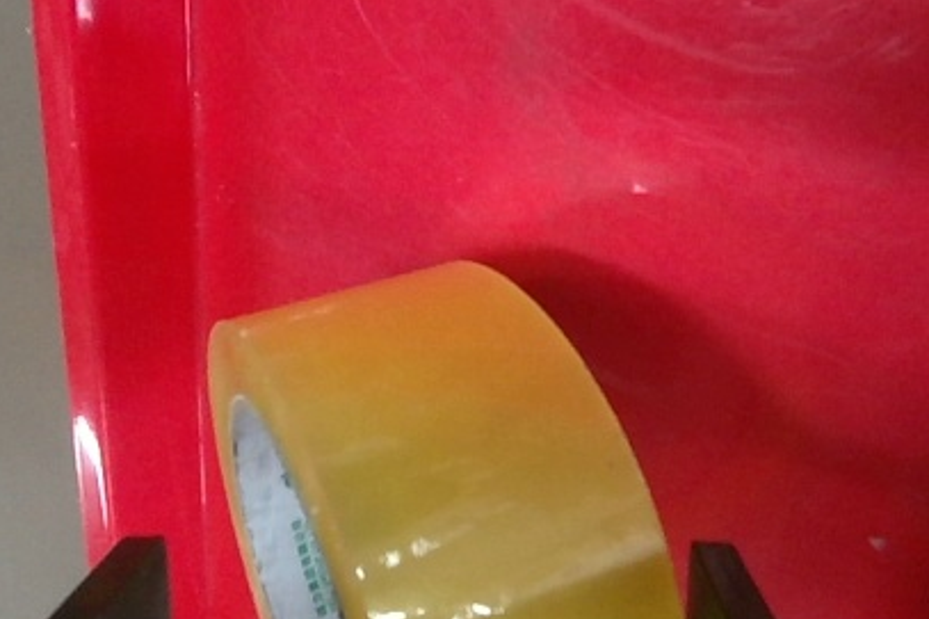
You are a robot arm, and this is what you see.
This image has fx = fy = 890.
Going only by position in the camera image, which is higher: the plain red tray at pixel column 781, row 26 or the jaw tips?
the plain red tray at pixel column 781, row 26
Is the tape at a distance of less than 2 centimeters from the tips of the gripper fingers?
no
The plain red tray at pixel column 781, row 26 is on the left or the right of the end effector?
right
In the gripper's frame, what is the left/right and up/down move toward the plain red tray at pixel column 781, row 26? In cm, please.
right by 6.2 centimeters / up by 9.8 centimeters
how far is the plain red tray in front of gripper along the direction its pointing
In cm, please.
0.5 centimeters
